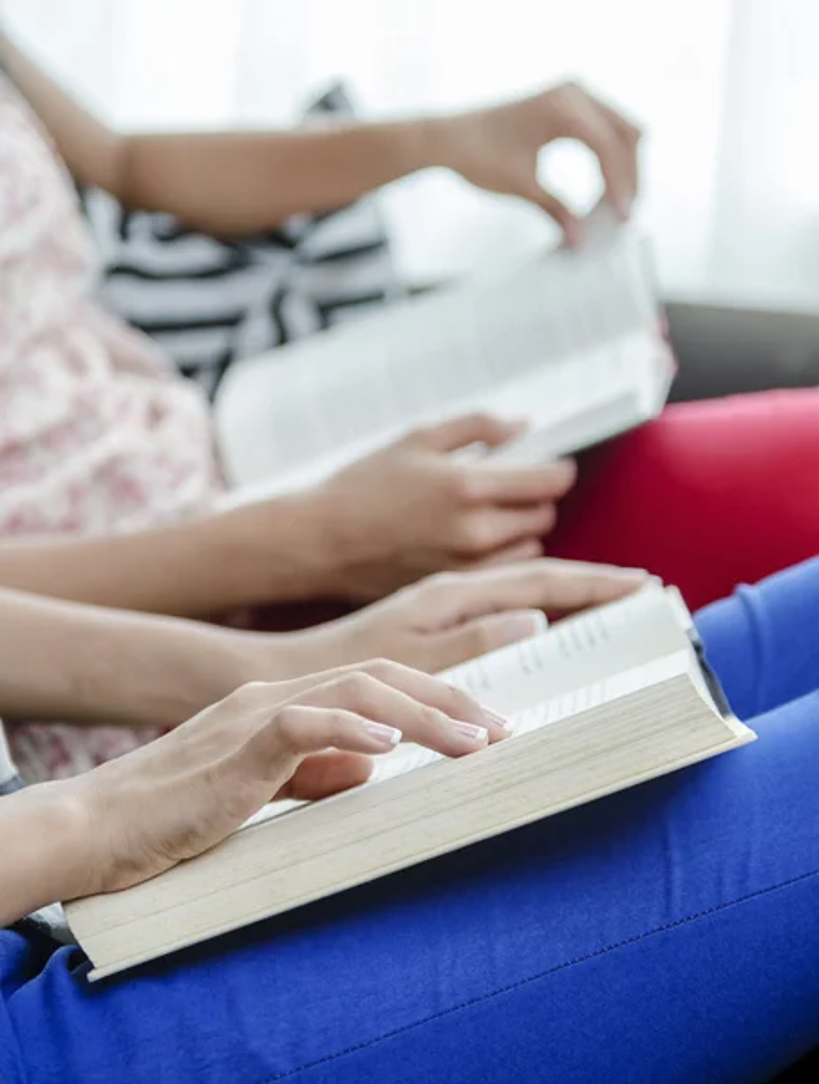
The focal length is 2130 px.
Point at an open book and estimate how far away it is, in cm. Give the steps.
Position in the image: (442, 804)
Edges: (89, 956), (702, 663)
Span in pixels = sqrt((702 - 89)**2 + (956 - 663)**2) = 679 px
Real span ~ 20.0 cm
Depth = focal length * real span / span in pixels = 2130 * 20.0 / 679 = 62.7 cm
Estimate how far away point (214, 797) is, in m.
0.637
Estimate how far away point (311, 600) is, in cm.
91.5
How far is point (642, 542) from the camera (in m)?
0.891
